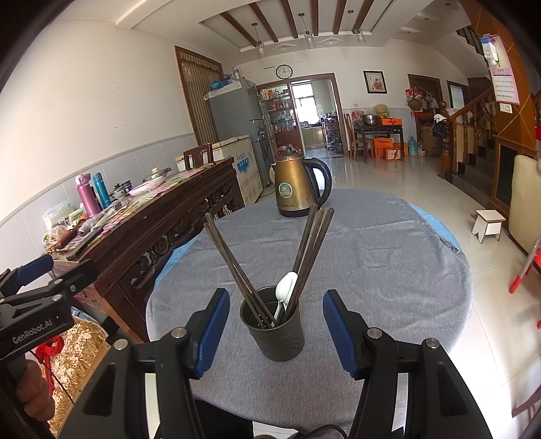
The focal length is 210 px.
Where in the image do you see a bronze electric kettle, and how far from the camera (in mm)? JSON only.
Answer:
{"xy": [297, 184], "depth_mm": 671}

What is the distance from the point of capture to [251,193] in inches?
101.09

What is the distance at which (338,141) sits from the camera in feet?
14.750

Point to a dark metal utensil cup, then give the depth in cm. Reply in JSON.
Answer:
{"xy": [275, 331], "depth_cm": 24.1}

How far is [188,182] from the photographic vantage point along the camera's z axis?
2.469 ft

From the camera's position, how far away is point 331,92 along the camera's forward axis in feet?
12.410

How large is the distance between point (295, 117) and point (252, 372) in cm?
493.6

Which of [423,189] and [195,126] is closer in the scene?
[423,189]

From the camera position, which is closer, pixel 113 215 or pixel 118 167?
pixel 113 215

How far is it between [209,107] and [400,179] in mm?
3109

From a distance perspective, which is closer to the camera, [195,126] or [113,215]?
[113,215]

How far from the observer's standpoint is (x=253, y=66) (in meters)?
3.521

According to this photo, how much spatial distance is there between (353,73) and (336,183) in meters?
2.990

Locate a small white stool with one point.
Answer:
(489, 223)

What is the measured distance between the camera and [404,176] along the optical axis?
103.64 inches

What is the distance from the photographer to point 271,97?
13.056 ft

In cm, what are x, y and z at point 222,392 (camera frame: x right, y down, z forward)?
(-8.0, 23.9, 24.8)

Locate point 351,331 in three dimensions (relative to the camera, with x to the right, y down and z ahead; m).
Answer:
(0.033, 0.039, 0.077)

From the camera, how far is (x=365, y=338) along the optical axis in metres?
0.071

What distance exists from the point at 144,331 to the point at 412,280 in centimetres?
71.5
